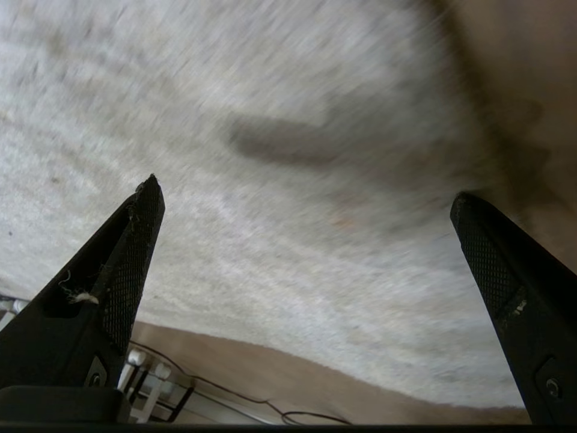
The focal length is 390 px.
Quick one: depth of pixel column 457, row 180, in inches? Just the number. 5.1
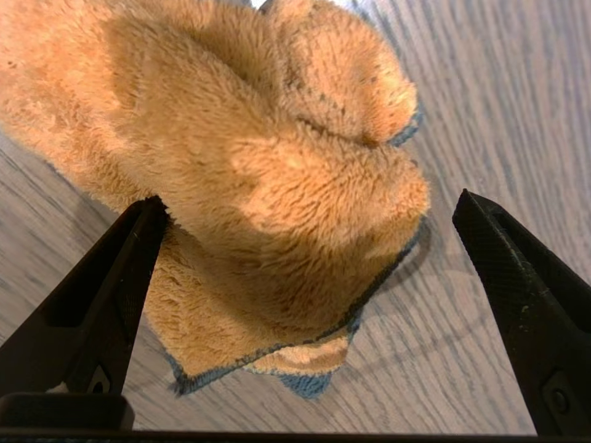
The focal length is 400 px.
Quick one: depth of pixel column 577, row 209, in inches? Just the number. 7.4
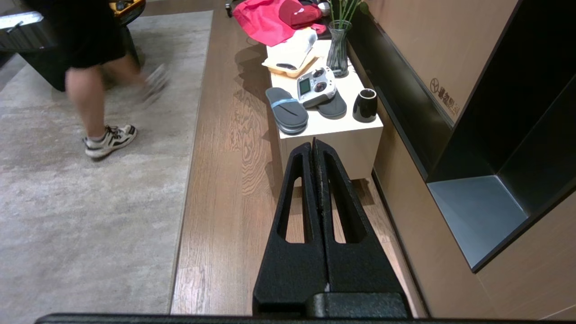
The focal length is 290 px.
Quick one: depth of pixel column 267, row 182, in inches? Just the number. 54.9
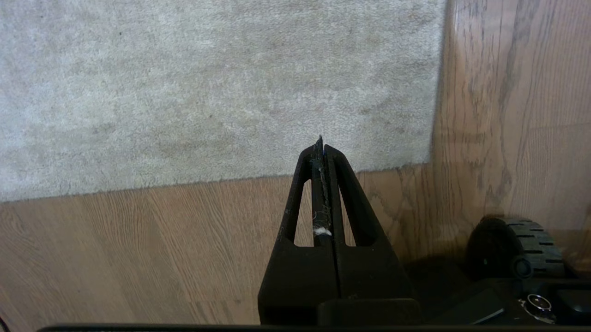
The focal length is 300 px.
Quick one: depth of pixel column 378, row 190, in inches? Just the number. 20.1
